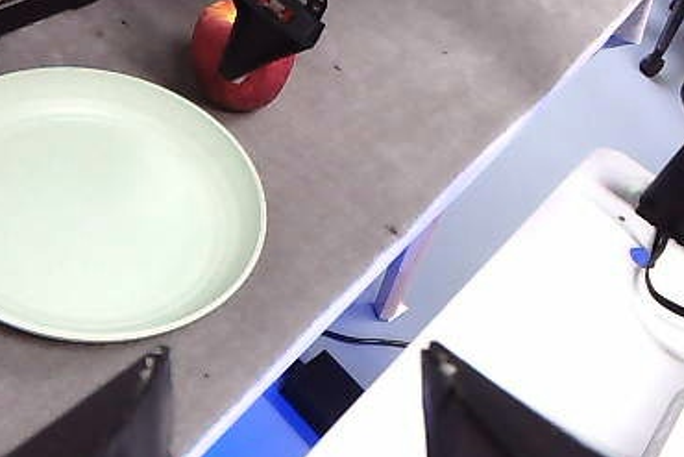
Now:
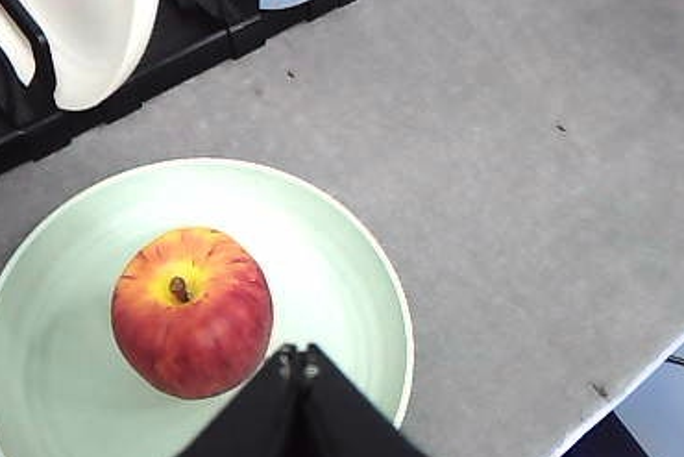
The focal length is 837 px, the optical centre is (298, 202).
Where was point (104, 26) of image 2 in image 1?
out of view
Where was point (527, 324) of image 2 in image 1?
[335, 191]
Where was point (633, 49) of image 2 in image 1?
[377, 19]
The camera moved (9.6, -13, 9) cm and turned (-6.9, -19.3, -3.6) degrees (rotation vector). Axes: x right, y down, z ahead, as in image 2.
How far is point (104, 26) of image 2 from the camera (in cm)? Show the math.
Match in image 1: out of view, so can't triangulate
Estimated depth ≈ 42.8 cm
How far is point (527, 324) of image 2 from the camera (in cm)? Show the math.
Match in image 1: (335, 191)
Lens distortion: small
Without the rotation = (335, 191) rotated by (6.9, 19.3, 3.6) degrees = (639, 96)
Shift in y = 96 - 324 = -228 px
Pixels from centre = 96 - 202 = -106 px
Depth = (focal length · move down - pixels from centre · move ahead) / shift = (837 · (-13) - (-106) · 9) / (-228) = (-10881 - (-954)) / (-228) = -9927 / (-228) = 43.5 cm
